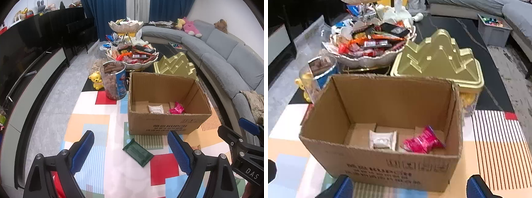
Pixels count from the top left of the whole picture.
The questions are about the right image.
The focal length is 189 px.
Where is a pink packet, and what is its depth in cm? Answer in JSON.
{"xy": [422, 145], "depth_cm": 36.1}
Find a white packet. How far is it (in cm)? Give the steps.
Position in the image: (383, 141)
Opposite edges: (369, 141), (396, 141)
Size in the image = 396 - 369 = 27 px
True size ≈ 5.7 cm
Distance from the camera = focal length · true size / size in the image = 189 · 5.7 / 27 = 39.9 cm
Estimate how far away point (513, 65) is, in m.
1.321
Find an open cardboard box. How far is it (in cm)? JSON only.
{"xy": [383, 162], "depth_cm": 25.5}
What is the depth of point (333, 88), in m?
0.343
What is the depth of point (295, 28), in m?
1.559
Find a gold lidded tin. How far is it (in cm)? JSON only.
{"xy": [437, 61], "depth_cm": 37.4}
